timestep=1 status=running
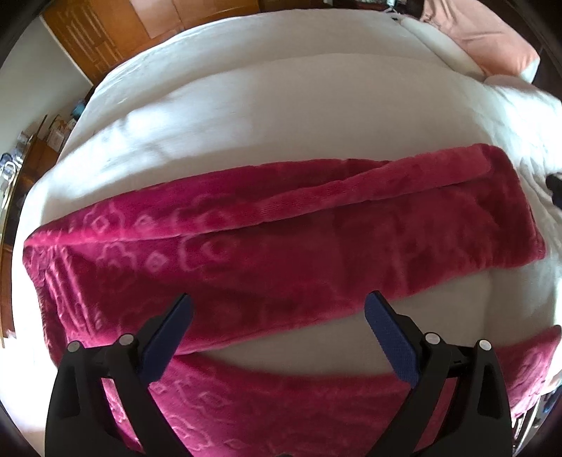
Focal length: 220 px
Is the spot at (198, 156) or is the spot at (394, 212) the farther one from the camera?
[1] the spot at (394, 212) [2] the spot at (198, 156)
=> 2
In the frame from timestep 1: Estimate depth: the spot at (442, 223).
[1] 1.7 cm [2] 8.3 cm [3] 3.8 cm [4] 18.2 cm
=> 4
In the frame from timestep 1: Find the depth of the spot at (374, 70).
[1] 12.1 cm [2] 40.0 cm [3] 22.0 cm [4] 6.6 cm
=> 3
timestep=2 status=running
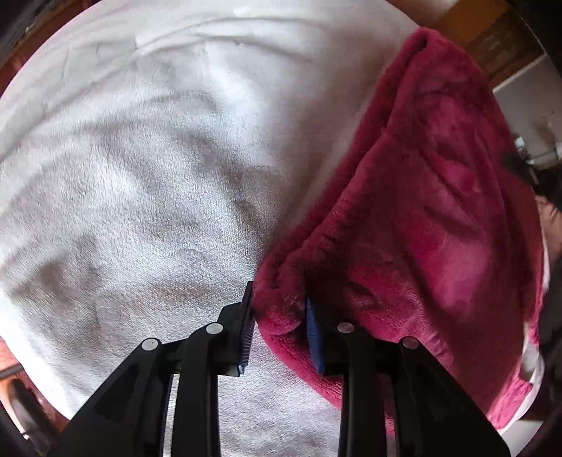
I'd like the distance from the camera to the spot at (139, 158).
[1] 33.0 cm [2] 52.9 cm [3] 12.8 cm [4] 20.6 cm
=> 3
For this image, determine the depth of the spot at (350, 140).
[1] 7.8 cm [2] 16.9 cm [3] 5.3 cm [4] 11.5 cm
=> 2
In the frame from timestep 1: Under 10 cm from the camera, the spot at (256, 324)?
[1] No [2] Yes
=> 1
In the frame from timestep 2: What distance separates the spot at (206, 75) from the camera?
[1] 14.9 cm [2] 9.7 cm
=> 1
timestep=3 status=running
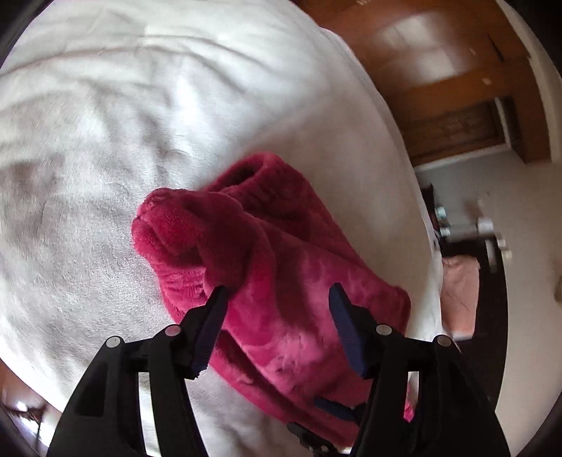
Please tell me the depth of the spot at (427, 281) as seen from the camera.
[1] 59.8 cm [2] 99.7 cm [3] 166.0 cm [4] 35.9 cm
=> 1
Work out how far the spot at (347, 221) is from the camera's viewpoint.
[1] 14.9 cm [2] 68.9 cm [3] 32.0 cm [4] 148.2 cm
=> 3
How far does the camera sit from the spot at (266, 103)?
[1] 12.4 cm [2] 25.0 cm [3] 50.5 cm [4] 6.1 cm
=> 2
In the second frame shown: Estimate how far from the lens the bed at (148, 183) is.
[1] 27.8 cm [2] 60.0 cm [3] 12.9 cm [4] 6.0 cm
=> 3
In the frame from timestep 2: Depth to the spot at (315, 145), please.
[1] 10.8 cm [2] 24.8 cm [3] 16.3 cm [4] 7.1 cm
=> 3
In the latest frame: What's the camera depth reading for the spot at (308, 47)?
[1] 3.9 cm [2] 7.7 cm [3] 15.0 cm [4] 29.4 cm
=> 4
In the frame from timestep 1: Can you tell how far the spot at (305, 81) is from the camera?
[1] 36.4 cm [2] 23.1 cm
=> 2
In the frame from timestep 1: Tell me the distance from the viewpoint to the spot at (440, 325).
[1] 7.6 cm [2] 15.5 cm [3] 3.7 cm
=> 2
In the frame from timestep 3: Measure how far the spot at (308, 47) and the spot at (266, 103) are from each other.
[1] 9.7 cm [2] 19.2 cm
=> 2
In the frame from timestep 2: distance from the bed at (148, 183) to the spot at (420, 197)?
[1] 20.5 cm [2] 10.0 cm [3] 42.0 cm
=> 1
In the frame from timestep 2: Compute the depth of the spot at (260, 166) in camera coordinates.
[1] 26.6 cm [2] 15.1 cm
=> 2
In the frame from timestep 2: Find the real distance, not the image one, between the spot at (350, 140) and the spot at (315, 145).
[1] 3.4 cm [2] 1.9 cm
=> 1
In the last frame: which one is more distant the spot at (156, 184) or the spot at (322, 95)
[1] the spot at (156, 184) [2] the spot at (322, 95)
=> 2
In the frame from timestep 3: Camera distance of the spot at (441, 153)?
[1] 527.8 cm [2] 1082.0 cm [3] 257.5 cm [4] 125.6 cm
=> 3
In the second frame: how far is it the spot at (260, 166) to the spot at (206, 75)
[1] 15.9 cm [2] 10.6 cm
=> 2
